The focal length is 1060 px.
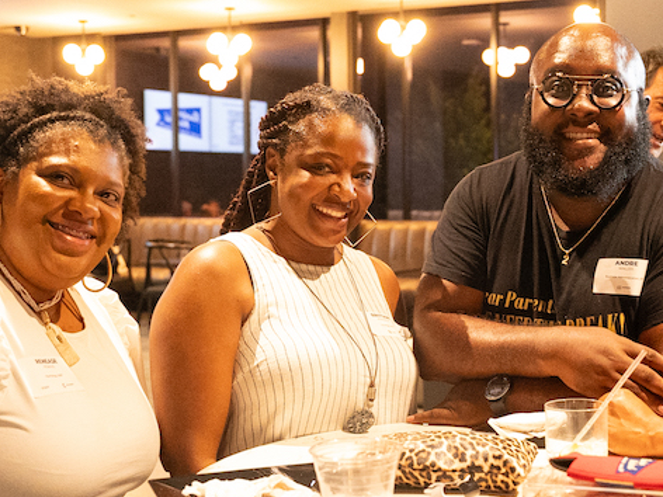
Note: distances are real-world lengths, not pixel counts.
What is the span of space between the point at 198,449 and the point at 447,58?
1117cm

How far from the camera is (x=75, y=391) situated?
1.52 m

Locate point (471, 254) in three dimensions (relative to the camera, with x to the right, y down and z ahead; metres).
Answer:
(0.28, 0.01, 2.07)

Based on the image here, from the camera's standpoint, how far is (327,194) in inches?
71.5

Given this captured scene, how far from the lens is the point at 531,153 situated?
201cm

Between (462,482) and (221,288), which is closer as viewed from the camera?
(462,482)

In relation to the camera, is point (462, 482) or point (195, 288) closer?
point (462, 482)

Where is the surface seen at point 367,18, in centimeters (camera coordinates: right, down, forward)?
(44, -267, 1247)

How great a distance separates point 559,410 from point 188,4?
11236 millimetres

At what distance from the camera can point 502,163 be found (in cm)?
213

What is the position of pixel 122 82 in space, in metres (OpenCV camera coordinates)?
(-2.72, -2.19, 14.42)

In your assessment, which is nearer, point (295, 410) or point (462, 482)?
point (462, 482)

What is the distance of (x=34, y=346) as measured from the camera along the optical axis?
4.93 feet

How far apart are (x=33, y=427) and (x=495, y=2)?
1093cm

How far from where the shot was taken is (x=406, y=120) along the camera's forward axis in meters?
12.6

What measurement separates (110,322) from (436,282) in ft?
2.11

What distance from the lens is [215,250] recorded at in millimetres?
1775

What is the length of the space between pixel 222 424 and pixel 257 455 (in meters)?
0.10

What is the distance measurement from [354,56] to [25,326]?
11.3 metres

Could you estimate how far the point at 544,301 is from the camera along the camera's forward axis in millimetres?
1979

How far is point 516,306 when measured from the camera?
1.99 m
